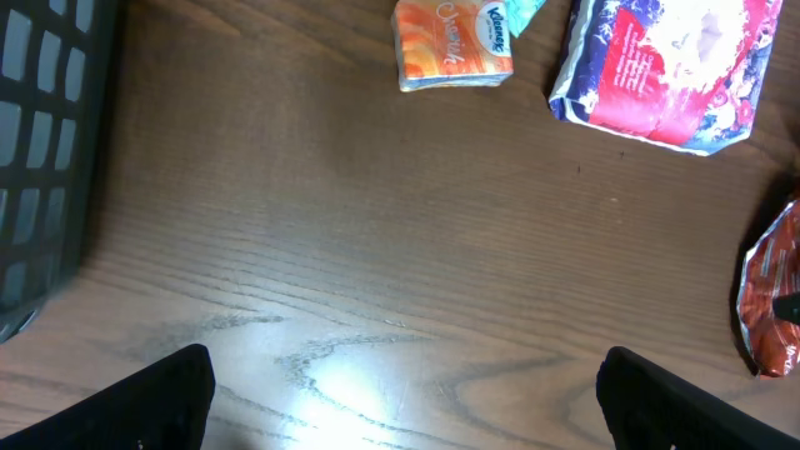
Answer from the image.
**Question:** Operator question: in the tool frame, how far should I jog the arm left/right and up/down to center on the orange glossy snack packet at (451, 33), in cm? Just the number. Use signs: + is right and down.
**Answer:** 3.1, -6.9

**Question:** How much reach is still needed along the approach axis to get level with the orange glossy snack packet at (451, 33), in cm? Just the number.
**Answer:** 21.2

